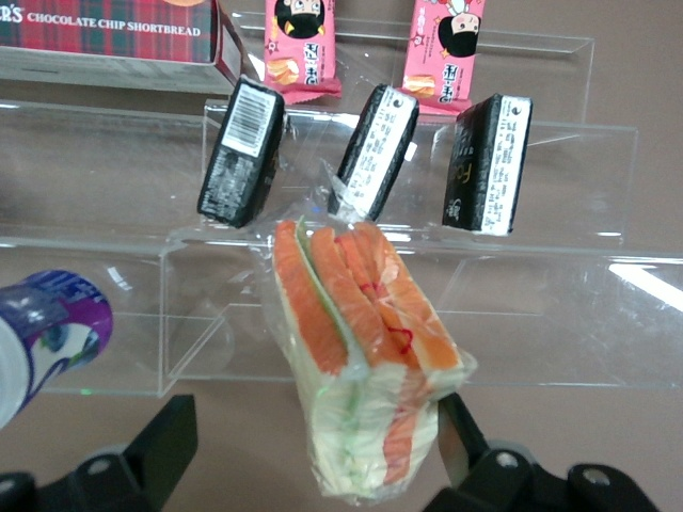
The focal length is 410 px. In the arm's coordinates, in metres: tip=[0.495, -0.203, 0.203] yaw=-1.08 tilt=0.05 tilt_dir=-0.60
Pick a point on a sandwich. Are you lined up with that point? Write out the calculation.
Sandwich: at (363, 357)
Where the gripper would land: (320, 397)
Offset right in the picture ~ 0.015 m
Offset up in the picture ~ 0.025 m
Picture right, in the arm's axes = (cos(yaw), sin(yaw)) = (cos(-1.08), sin(-1.08)) = (0.471, -0.882)
Picture up, in the arm's axes = (-sin(yaw), cos(yaw)) = (0.882, 0.471)
Move = offset right * picture right + offset up * picture up = 0.015 * (0.471, -0.882) + 0.025 * (0.882, 0.471) = (0.029, -0.001) m
Goal = tip + move = (0.495, -0.203) + (0.029, -0.001) = (0.524, -0.204) m
Length of the move = sqrt(0.029**2 + (-0.001)**2) = 0.029 m
Lined up (within 0.02 m)? 0.029 >= 0.02, so no
